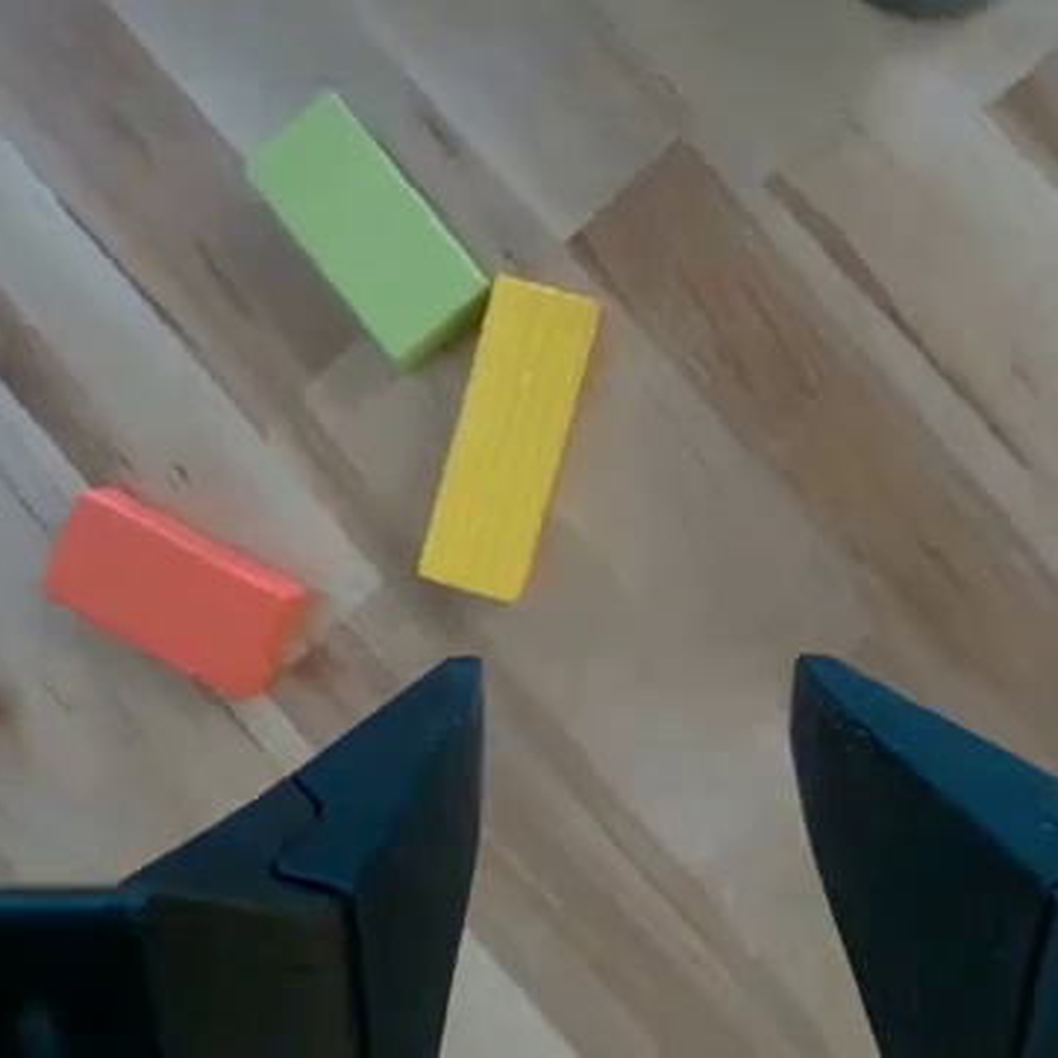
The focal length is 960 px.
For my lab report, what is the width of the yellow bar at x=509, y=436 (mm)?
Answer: The estimated width of the yellow bar at x=509, y=436 is 26 mm.
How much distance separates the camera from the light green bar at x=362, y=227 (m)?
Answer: The light green bar at x=362, y=227 is at a depth of 0.224 m.
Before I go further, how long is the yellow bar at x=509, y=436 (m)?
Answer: Along its longest axis, the yellow bar at x=509, y=436 measures 0.073 m.
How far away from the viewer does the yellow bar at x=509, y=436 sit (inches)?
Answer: In camera coordinates, the yellow bar at x=509, y=436 has a depth of 8.8 in.
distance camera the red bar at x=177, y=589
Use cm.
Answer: The distance between the lens and the red bar at x=177, y=589 is 23.4 cm.
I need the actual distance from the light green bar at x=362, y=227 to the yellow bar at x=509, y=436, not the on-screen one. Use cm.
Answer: A straight line from the light green bar at x=362, y=227 to the yellow bar at x=509, y=436 would be 6.0 cm long.
